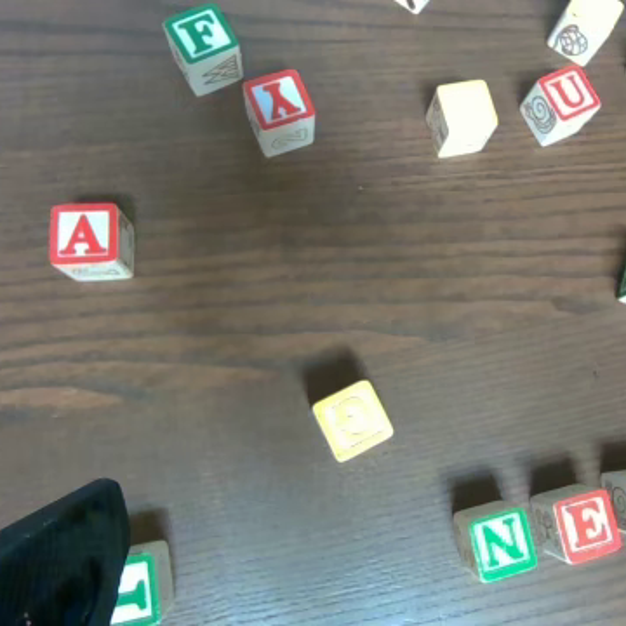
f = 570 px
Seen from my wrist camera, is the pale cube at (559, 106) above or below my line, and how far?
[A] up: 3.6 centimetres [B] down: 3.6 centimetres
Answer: A
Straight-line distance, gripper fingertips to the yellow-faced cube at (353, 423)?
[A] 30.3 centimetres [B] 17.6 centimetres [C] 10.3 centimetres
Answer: B
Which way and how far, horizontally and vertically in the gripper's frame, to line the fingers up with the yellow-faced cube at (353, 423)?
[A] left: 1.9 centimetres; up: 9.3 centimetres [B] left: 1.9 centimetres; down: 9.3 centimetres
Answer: B
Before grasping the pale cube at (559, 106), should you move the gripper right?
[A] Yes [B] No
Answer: A
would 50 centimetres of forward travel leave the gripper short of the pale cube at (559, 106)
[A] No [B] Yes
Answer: A
